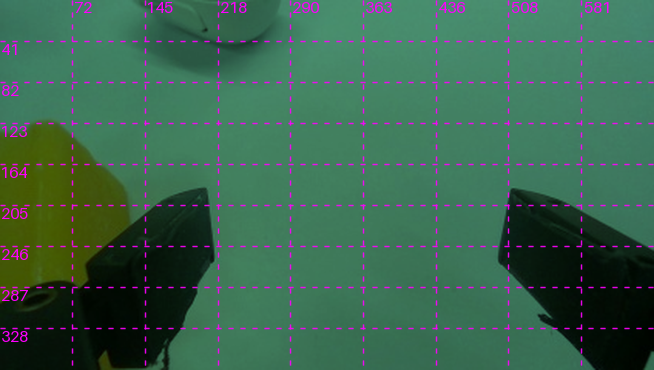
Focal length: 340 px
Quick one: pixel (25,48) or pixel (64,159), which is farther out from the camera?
Pixel (25,48).
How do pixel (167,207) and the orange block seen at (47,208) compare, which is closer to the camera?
Pixel (167,207).
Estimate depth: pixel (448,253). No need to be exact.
182 mm.
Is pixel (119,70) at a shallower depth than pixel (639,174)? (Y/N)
N.
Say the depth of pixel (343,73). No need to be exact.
258 mm.
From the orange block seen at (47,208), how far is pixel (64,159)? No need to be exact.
29 mm.
